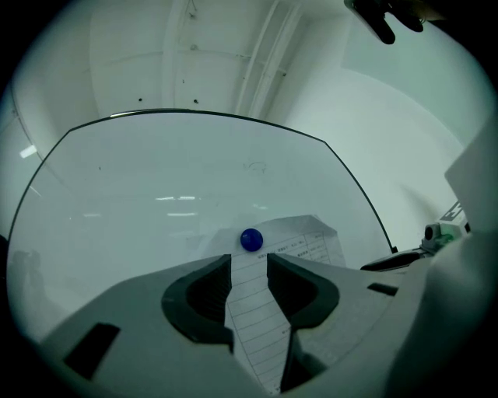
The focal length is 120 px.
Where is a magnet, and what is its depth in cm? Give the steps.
Pixel: (250, 240)
Edges: (251, 228), (251, 251)
Apparent span = 251 - 228 = 23 px
Actual span: about 2.8 cm
Distance from the camera = focal length * actual span / apparent span = 120 * 2.8 / 23 = 14.6 cm
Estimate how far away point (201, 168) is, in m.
0.192
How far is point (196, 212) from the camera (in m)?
0.148
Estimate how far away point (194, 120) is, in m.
0.279
